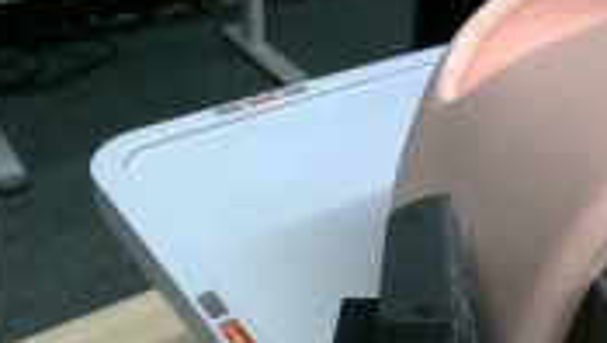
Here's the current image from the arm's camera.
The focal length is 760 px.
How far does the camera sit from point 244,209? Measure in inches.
Around 9.0 inches
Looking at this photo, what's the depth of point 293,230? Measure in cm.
Around 22.0 centimeters
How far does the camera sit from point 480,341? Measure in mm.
Around 85 millimeters
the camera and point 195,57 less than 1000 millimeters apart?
No
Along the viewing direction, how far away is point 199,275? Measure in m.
Around 0.202 meters
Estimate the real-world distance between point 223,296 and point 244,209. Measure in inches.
Around 1.5 inches
